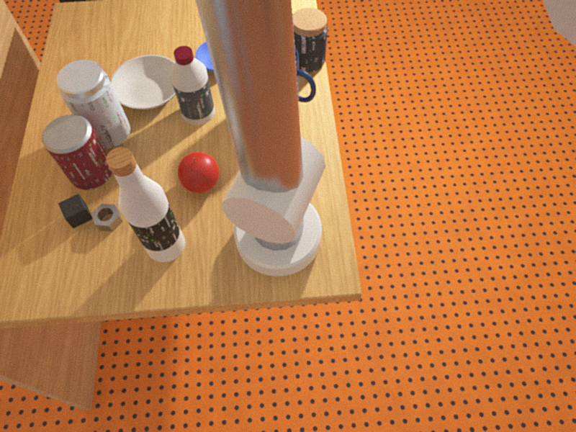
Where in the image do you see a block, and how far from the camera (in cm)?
(75, 211), 76.1 cm

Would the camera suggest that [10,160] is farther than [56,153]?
Yes

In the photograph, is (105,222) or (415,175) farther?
(415,175)

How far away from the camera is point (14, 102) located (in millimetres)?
1064

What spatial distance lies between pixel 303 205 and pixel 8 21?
2.853 feet

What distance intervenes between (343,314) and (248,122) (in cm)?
108.8

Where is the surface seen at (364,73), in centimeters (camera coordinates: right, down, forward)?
(30.4, -56.6, 194.9)

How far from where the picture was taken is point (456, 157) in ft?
5.73

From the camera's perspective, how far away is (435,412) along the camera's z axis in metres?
1.34

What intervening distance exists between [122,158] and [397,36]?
175.4 cm

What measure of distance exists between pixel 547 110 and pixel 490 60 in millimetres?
309

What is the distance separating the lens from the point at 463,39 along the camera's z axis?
80.02 inches

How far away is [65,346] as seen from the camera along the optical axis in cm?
122.4

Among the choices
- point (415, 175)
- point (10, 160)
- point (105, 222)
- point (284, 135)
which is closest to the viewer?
point (284, 135)

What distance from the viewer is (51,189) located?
82.2 cm

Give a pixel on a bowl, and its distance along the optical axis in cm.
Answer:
(144, 82), 93.0 cm

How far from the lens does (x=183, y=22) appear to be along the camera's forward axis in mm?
1015

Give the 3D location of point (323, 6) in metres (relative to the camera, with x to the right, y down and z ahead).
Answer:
(0.155, -0.911, 2.142)

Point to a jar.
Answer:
(310, 38)

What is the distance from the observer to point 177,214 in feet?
2.61

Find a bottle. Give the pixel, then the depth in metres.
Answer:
(191,87), 0.801 metres
